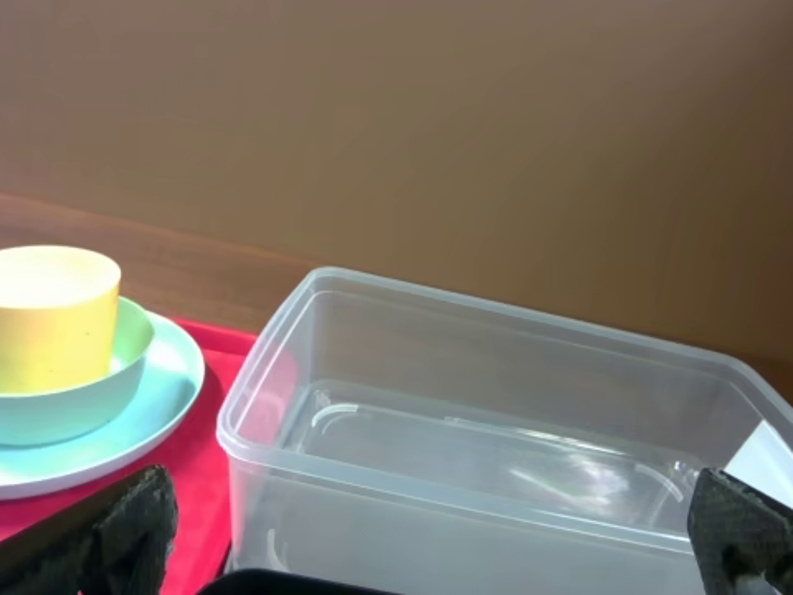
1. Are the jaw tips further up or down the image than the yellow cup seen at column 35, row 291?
Down
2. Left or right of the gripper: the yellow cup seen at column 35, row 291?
Left
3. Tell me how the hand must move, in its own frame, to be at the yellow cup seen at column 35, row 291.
0.218 meters left, 0.047 meters down, 0.191 meters forward
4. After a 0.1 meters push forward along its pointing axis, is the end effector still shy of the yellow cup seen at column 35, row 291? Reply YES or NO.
YES
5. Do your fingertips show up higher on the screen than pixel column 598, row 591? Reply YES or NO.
YES
